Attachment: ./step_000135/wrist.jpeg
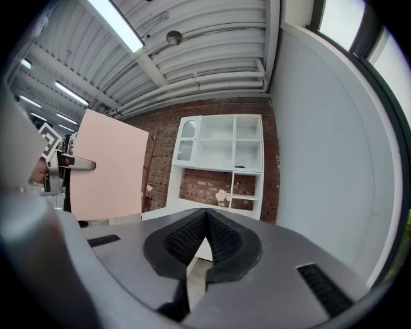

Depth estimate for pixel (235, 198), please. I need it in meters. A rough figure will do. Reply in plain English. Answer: Pixel (235, 198) sits about 1.13 metres away.
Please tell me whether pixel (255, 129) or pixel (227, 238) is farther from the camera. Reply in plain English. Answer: Probably pixel (255, 129).
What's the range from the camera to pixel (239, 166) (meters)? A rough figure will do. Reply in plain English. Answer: Somewhere near 0.98 metres.
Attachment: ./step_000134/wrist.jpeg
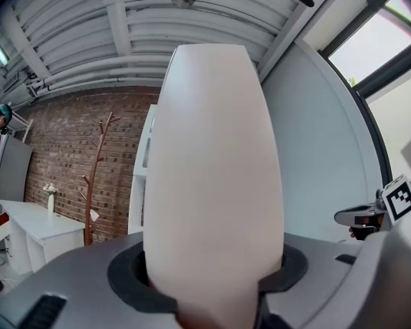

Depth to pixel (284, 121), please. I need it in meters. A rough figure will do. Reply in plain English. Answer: Depth: 1.05 metres.
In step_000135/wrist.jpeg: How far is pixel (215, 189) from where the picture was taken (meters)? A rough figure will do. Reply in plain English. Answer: Roughly 1.23 metres from the viewpoint.
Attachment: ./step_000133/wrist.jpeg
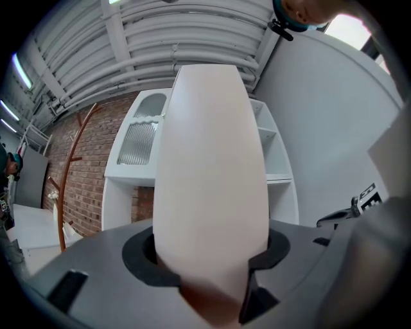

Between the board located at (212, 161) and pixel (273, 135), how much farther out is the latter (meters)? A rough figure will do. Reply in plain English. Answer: Depth difference is 0.51 metres.
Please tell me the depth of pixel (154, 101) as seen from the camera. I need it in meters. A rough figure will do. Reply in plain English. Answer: Pixel (154, 101) sits about 0.52 metres away.
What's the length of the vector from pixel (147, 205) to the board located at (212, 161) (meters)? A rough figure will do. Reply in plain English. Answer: My estimate is 0.73 metres.
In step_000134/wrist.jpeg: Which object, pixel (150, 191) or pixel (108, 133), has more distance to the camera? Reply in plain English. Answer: pixel (108, 133)
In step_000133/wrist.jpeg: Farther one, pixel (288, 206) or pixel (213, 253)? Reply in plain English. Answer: Pixel (288, 206), I'd say.
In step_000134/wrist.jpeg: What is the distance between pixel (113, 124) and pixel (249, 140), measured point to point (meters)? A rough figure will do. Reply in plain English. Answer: Looks like 1.63 metres.
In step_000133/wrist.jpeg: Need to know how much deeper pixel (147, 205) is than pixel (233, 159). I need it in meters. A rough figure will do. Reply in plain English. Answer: Just about 0.52 metres.
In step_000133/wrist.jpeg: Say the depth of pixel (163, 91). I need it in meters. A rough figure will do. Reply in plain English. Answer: The camera is 0.55 metres from pixel (163, 91).
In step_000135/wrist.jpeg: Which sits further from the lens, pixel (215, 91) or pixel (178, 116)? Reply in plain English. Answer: pixel (178, 116)
